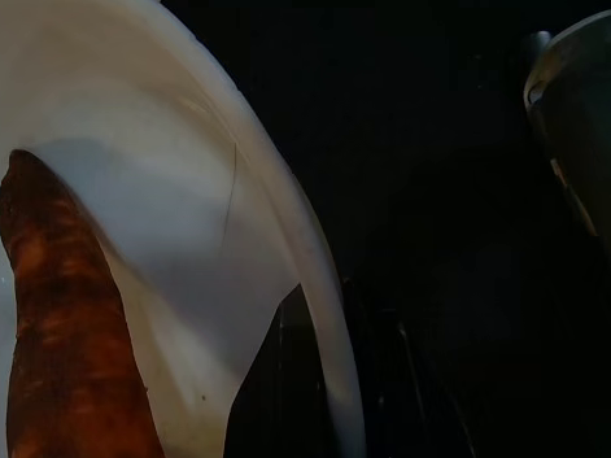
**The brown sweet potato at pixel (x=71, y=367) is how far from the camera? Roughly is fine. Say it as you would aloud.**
One hundred seven millimetres

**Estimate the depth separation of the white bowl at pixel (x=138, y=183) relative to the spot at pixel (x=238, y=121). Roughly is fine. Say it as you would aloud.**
Sixty millimetres

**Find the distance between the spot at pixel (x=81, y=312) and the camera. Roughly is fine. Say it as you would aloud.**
One hundred fifteen millimetres

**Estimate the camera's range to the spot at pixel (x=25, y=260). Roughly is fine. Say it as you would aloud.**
One hundred twenty-six millimetres

